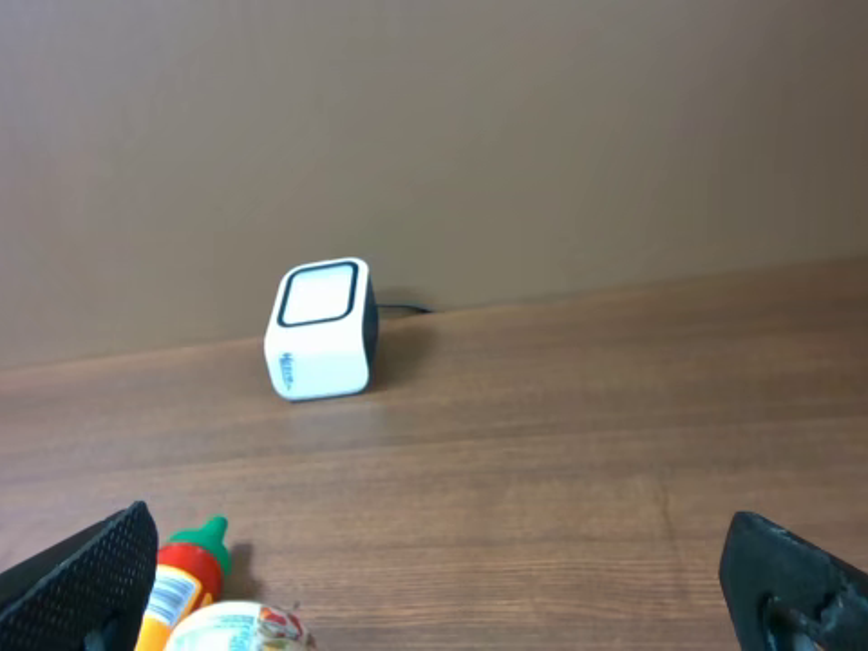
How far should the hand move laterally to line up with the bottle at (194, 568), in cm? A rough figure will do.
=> left 13
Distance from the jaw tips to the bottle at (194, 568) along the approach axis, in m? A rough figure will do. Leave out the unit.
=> 0.15
